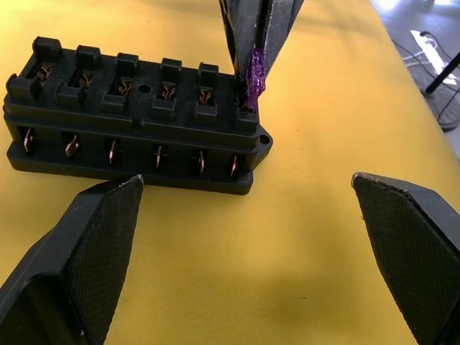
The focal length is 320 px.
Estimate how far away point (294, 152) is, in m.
0.143
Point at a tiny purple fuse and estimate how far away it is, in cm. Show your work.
Location: (255, 75)
Edge pixels: (256, 48), (256, 110)
Size in pixels = 110 - 48 = 62 px
Actual size ≈ 2.1 cm
Depth = focal length · actual size / size in pixels = 320 · 2.1 / 62 = 10.8 cm
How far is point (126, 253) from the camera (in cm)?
8.3
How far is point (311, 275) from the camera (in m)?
0.107
